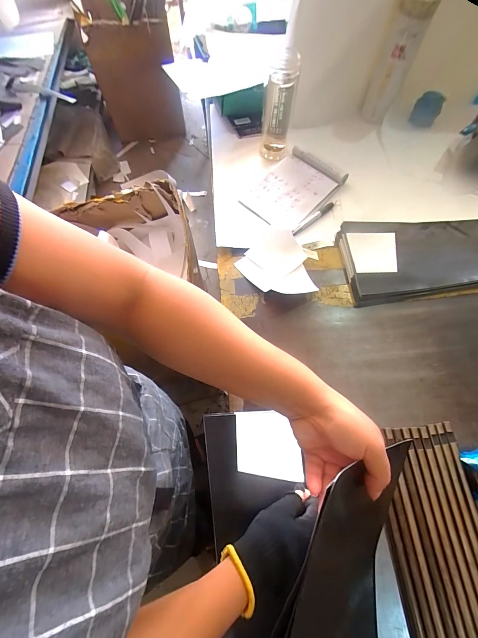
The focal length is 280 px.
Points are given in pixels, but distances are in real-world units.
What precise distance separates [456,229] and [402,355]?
310 millimetres

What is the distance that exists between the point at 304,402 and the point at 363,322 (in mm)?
304

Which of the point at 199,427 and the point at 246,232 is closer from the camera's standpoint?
the point at 246,232

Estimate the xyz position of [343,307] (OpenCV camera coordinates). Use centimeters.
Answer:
(19.6, -1.7, 51.8)

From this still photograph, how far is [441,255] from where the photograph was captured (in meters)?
0.54

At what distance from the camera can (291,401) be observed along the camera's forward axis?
0.26 metres

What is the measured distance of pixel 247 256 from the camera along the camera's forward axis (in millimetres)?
576

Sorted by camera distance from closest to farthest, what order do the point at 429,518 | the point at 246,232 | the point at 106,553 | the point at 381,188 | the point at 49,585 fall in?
the point at 49,585 → the point at 106,553 → the point at 429,518 → the point at 246,232 → the point at 381,188

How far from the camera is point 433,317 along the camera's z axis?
1.639ft

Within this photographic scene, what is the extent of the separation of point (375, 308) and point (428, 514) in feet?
1.06

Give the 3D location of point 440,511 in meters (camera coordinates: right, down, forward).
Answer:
(0.282, 0.269, 0.360)

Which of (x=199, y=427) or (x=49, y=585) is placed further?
(x=199, y=427)

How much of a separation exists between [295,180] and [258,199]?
94mm

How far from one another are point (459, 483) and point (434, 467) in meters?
0.04

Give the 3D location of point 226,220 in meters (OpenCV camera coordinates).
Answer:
(-0.024, -0.205, 0.621)

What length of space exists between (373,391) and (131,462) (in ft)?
1.25

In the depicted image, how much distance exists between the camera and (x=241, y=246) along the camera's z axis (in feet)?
1.90

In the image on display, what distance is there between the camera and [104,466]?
0.19m

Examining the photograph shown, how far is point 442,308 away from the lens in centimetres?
50.9

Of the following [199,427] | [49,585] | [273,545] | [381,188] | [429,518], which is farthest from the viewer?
[199,427]

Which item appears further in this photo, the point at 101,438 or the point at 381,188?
the point at 381,188

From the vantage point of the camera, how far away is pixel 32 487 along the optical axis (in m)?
0.15

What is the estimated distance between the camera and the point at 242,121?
2.572 feet
